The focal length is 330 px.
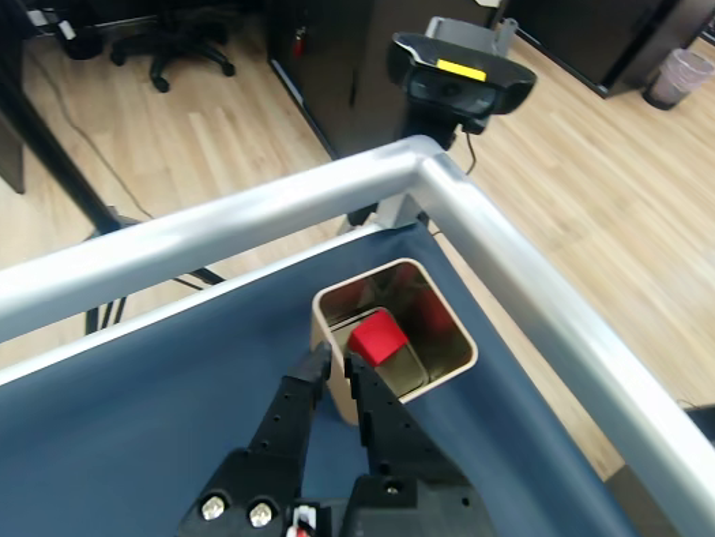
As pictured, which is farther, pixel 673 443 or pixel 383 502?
pixel 673 443

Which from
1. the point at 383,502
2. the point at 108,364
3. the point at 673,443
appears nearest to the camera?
the point at 383,502

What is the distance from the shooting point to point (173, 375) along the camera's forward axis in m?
0.243

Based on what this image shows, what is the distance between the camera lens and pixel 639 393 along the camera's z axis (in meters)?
0.181

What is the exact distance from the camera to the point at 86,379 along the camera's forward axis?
0.230 m

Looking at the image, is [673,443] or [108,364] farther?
[108,364]

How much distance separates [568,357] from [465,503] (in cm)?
14.7

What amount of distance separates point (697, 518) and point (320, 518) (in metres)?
0.198

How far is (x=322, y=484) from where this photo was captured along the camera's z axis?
0.226 m

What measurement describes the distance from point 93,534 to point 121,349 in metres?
0.121

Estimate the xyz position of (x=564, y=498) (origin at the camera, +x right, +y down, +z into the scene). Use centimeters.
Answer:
(14.1, 15.8, 24.0)

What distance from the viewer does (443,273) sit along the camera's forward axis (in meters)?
0.321

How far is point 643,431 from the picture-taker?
0.178m

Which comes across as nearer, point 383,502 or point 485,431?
point 383,502

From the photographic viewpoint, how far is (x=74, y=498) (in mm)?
197

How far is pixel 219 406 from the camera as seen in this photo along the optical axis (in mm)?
239

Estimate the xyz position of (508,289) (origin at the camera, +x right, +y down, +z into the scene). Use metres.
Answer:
(0.092, 0.014, 0.217)

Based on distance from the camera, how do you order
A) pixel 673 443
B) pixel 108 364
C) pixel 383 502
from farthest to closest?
pixel 108 364, pixel 673 443, pixel 383 502

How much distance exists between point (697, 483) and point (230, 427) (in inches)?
10.24

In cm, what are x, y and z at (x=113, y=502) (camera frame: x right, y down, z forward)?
(-16.2, 15.6, 20.1)

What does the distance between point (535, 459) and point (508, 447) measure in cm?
1.9

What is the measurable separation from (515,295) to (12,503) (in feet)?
1.144

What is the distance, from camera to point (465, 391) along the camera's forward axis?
26.9 cm
